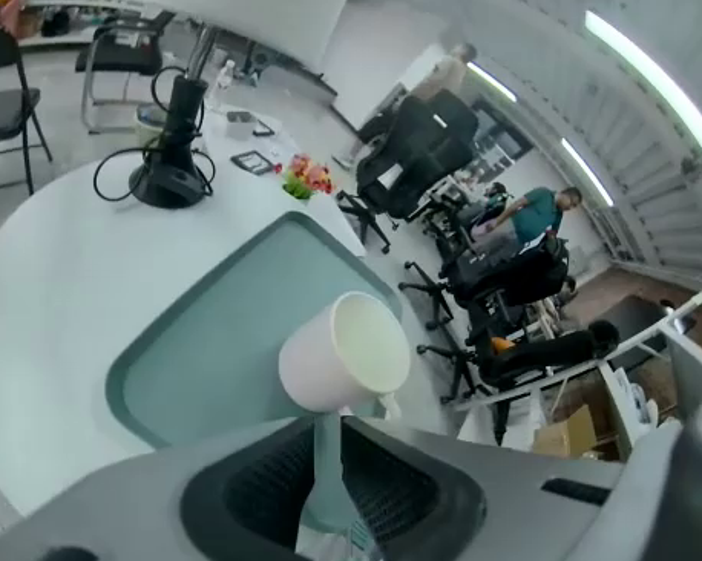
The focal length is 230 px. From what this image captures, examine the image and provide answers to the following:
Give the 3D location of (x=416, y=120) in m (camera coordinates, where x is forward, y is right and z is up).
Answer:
(1.188, 0.381, 0.908)

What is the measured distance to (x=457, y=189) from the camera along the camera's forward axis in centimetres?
274.2

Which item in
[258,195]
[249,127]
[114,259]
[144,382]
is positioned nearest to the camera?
[144,382]

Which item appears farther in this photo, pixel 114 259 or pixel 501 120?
pixel 501 120

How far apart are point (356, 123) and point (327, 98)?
0.767 metres

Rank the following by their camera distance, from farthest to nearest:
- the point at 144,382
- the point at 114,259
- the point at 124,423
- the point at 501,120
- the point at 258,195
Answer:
the point at 501,120 > the point at 258,195 > the point at 114,259 > the point at 144,382 > the point at 124,423

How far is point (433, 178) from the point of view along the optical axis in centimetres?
134.3

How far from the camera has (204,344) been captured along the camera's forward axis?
0.561 ft

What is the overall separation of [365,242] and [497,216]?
1969 mm

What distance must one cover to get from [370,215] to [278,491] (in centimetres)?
187.6

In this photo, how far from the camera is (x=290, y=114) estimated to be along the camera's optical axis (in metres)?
2.689

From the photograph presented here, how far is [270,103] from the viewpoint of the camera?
2.551m

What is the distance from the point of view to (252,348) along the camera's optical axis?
7.78 inches

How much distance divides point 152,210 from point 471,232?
3.258 m

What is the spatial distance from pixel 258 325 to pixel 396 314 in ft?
0.758

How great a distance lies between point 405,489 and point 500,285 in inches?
67.97

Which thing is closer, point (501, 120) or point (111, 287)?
point (111, 287)

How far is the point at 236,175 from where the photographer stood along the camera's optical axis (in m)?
0.324

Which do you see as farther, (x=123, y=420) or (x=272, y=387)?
(x=272, y=387)

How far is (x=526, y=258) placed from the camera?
1293 mm

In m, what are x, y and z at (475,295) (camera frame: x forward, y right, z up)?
(1.581, 0.894, -0.091)

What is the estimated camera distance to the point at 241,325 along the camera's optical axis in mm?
204

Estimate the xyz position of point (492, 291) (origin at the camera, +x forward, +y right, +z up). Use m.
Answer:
(1.495, 0.977, -0.064)
